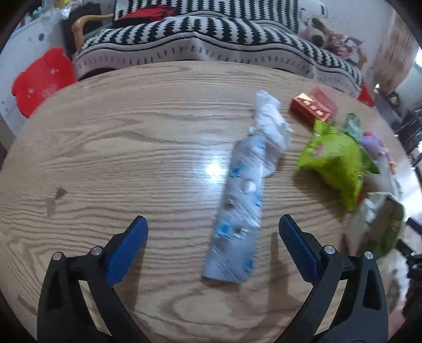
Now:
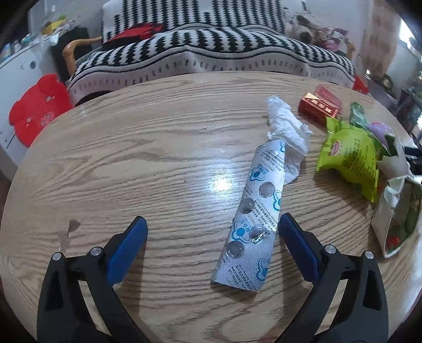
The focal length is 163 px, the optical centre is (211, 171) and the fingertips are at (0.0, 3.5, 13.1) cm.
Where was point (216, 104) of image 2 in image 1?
[208, 92]
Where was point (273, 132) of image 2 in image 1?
[254, 127]
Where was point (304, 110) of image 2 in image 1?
[295, 110]
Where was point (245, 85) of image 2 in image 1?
[241, 78]
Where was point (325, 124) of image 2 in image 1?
[313, 126]
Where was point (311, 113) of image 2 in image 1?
[301, 113]
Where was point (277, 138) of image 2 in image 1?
[257, 134]
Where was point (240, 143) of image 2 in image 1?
[222, 133]
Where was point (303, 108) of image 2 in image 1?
[294, 107]
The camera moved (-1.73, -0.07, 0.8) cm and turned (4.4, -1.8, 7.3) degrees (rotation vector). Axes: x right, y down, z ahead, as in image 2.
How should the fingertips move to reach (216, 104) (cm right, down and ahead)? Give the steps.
Match in image 1: (208, 92)
Lens distortion: too large to triangulate
Depth: about 20.6 cm
Right of the camera: about 0.7 cm
Down from the camera: about -9.1 cm
From the fingertips = (right, down, depth) - fingertips = (0.7, -9.1, 20.6) - (0.0, 3.5, 13.1) = (0.7, -12.6, 7.5) cm
Between the fingers? no
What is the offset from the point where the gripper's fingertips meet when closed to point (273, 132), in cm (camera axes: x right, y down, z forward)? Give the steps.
Match in image 1: (254, 127)
Lens distortion: too large to triangulate
Depth: about 14.4 cm
Right of the camera: about 5.9 cm
Down from the camera: about -3.7 cm
From the fingertips = (right, down, depth) - fingertips = (5.9, -3.7, 14.4) - (0.0, 3.5, 13.1) = (5.9, -7.2, 1.3) cm
Between the fingers? no
